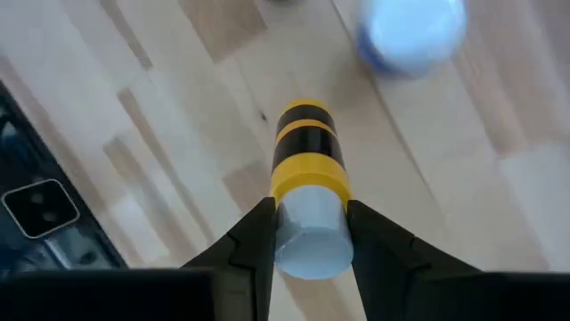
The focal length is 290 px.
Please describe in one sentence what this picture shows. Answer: A gripper with dark fingers is positioned around a yellow and black striped object with a whitish end, above a light wooden surface with other items near the edges.
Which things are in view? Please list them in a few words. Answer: Gripper fingers, striped bottle-like object, blurry blue-and-white object, dark glossy object, wooden surface
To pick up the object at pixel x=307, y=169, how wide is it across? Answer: About 28 mm
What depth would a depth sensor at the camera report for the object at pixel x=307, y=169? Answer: About 101 mm
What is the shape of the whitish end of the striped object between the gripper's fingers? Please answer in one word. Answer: Round
